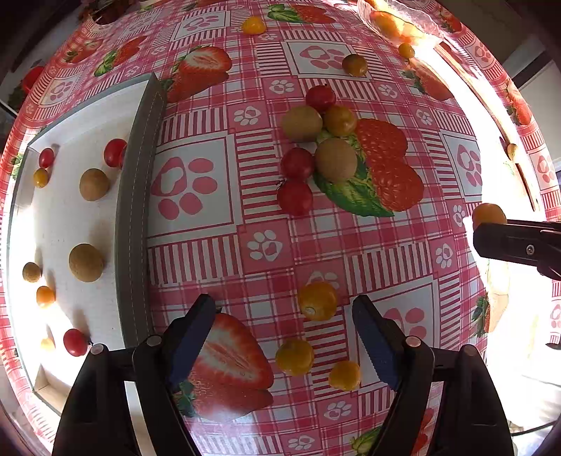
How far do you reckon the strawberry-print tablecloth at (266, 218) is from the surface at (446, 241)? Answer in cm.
It's about 13.2 cm.
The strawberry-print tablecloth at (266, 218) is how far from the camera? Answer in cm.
The depth is 12.5 cm.
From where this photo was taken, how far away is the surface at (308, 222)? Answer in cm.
It's 12.5 cm away.
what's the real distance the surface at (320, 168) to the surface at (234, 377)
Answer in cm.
About 13.5 cm.
